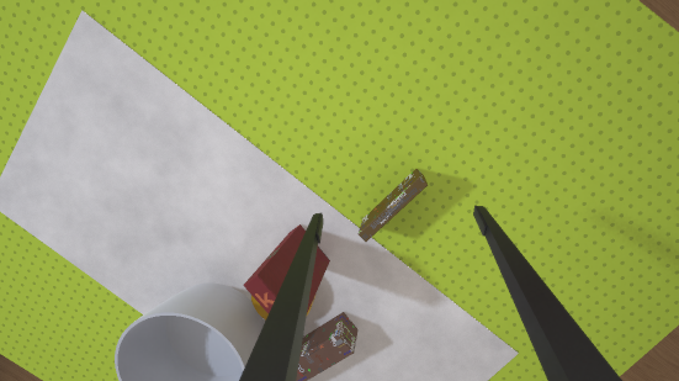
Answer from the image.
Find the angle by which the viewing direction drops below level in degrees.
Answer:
73
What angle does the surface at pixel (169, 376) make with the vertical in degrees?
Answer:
8
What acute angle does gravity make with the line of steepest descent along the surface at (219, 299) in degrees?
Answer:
8
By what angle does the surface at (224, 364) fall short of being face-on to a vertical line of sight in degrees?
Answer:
0
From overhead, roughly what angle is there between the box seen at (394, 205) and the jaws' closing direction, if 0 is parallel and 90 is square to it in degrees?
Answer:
42
